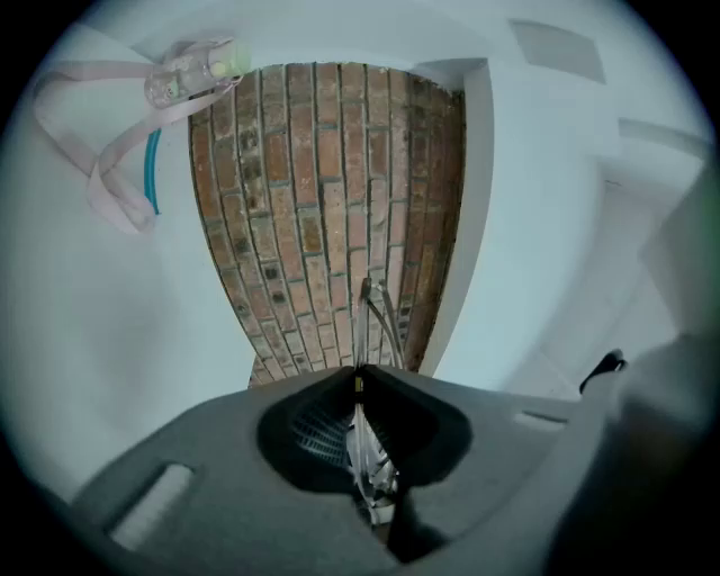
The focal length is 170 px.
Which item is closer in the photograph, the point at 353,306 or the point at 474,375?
the point at 353,306

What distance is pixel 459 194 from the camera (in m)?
0.451

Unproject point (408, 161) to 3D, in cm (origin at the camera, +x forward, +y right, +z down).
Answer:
(37.8, 12.6, -33.0)

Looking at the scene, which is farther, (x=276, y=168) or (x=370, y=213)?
(x=370, y=213)

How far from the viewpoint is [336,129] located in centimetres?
30.7

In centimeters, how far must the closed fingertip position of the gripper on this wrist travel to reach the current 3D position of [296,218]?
38.9

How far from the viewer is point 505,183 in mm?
297

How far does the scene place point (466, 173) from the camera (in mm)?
364

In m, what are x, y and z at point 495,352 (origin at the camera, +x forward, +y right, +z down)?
(0.705, 0.690, 0.340)

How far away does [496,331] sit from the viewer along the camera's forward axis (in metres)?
0.599

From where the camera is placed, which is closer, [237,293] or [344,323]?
[237,293]

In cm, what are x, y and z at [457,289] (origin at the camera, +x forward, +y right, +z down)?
(49.5, 30.5, 1.0)

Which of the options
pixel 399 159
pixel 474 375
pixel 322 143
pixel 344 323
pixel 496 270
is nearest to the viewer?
pixel 322 143

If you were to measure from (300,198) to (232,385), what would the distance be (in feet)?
1.750

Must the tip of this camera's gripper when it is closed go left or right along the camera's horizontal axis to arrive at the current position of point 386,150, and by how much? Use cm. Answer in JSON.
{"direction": "right", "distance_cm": 5.5}

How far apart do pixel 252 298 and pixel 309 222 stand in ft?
0.919

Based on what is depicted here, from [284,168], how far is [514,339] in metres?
1.191

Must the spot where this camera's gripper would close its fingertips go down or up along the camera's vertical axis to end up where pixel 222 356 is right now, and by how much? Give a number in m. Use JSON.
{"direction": "down", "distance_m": 0.130}

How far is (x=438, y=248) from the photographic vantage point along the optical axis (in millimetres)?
531

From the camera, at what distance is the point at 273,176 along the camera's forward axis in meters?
0.324

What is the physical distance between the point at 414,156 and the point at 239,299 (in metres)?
0.636

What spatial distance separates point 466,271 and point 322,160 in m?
0.478

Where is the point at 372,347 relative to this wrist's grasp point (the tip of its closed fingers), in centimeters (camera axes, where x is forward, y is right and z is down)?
(59.4, 4.4, 20.7)

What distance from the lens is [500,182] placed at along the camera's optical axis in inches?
11.61

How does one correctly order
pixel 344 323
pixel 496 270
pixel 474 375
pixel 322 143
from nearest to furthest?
pixel 322 143, pixel 496 270, pixel 344 323, pixel 474 375

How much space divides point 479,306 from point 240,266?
2.383ft

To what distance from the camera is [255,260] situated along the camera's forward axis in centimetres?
40.4
